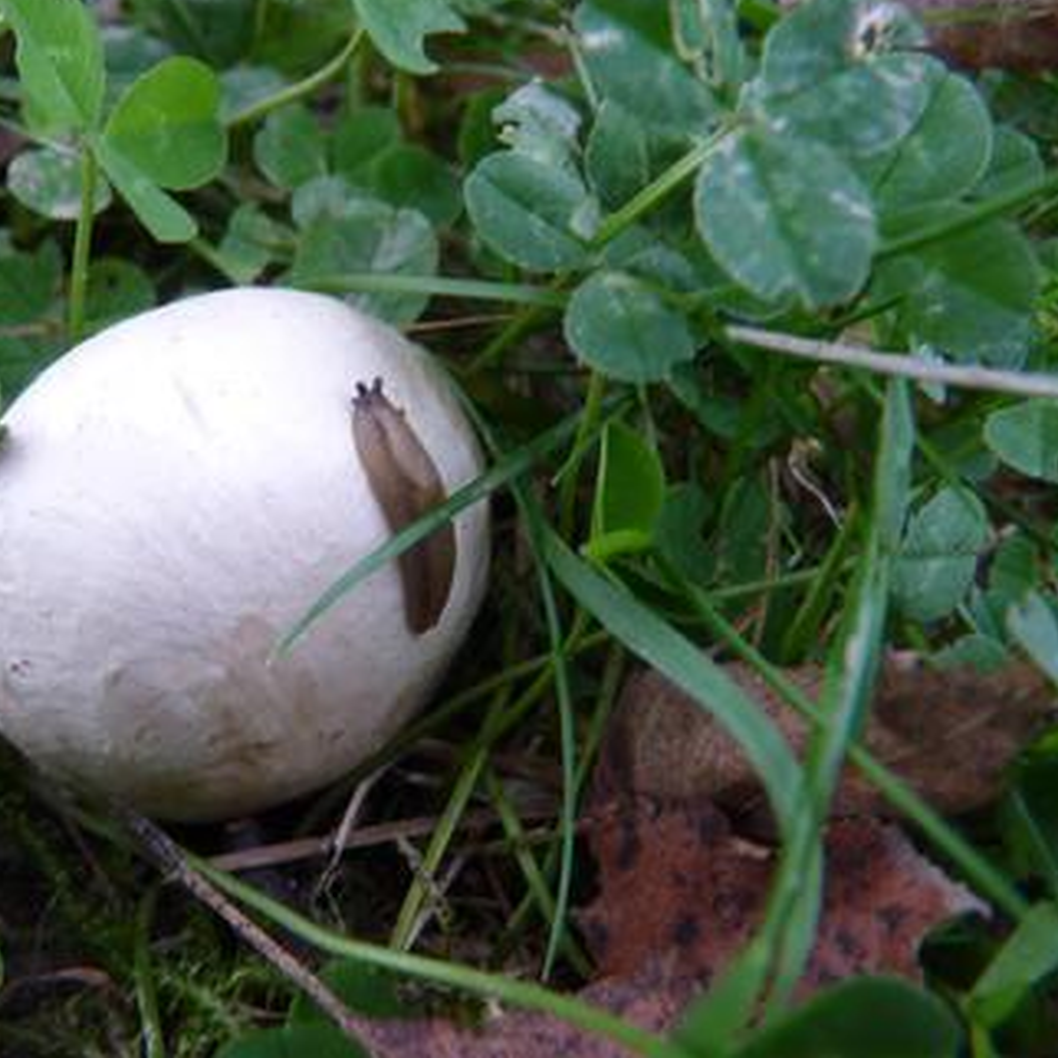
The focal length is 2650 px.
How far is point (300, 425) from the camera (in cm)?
24.9
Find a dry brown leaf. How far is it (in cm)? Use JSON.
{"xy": [901, 734], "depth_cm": 23.8}
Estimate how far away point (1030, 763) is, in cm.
23.8
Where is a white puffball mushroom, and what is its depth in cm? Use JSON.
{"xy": [205, 553], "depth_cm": 24.5}
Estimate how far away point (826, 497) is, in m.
0.270
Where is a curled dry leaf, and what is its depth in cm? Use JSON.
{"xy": [708, 921], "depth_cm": 24.1}
